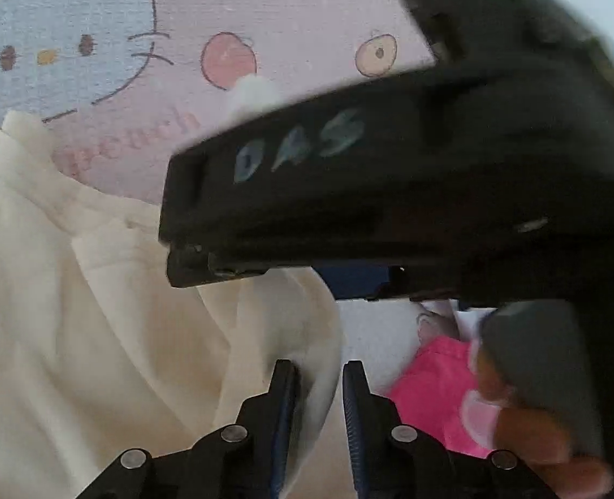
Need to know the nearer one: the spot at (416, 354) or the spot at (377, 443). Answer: the spot at (377, 443)
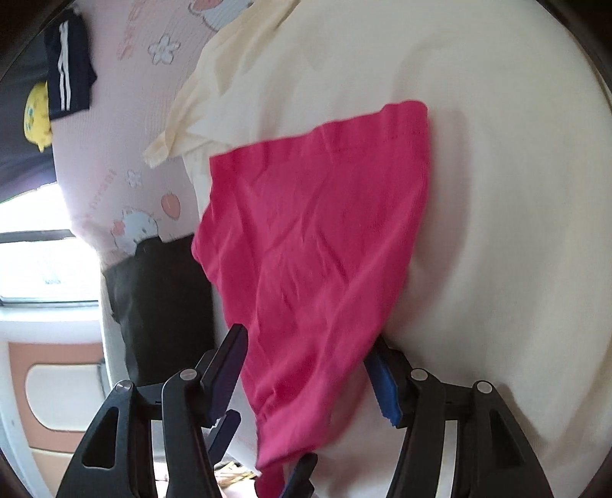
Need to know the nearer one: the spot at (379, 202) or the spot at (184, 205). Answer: the spot at (379, 202)
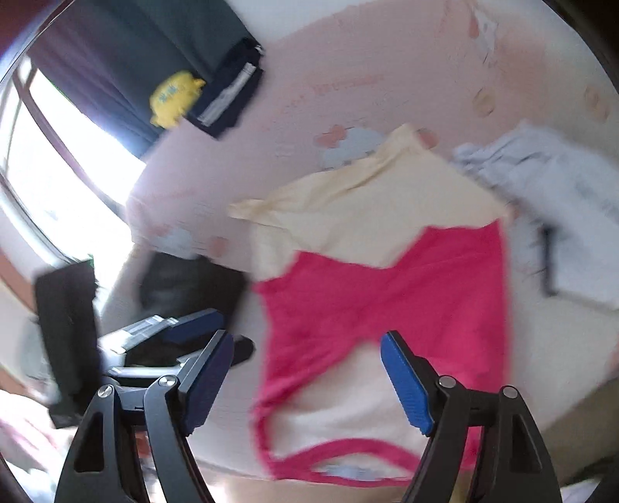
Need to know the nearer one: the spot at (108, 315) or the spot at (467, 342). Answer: the spot at (467, 342)
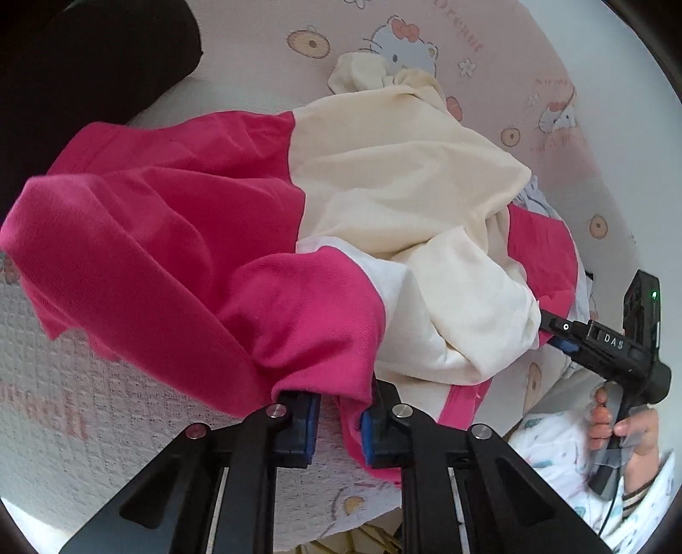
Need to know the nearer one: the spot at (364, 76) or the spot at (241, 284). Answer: the spot at (241, 284)
